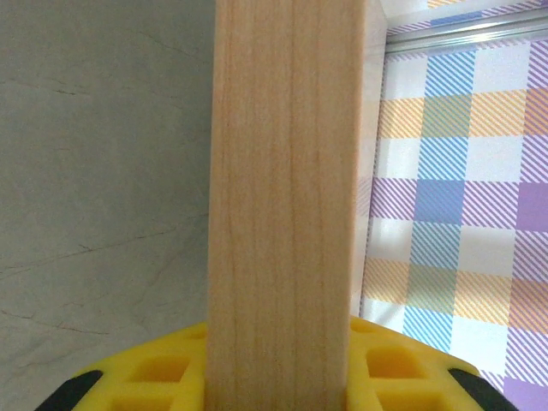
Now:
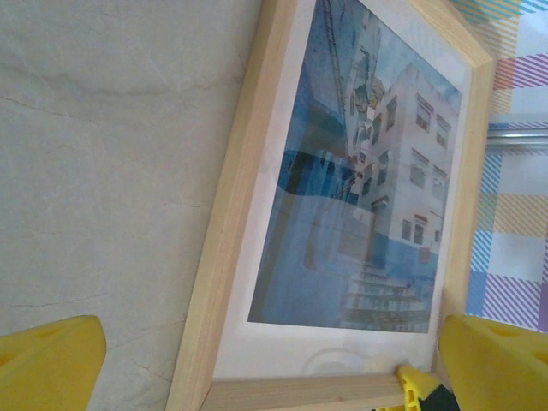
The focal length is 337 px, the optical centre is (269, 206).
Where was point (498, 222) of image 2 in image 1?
[474, 125]
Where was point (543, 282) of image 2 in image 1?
[520, 181]
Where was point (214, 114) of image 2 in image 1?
out of view
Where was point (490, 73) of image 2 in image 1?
out of view
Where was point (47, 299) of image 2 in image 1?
out of view
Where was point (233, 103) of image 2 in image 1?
out of view
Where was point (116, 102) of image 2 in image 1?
out of view
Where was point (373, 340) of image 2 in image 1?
hidden
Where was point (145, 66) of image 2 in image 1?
out of view
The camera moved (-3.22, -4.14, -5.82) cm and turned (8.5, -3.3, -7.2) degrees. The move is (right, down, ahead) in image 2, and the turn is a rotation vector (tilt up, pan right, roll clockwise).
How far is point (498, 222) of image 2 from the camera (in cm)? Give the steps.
Match in image 1: (474, 125)
Lens distortion: small
With the camera's turn undone = (474, 125) rotated by (-8.5, 3.3, 7.2) degrees = (503, 202)
Parallax in y = 202 - 222 = -20 px
Pixels from centre = 202 - 206 = -4 px
Depth = (focal length × move down - pixels from centre × move ahead) / parallax = (337 × (-4.14) - (-4) × (-5.82)) / (-20) = (-1395.18 - 23.28) / (-20) = -1418.46 / (-20) = 70.9 cm
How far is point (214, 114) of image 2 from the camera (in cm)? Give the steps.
Match in image 1: out of view, so can't triangulate
Depth by eye ≈ 23.6 cm
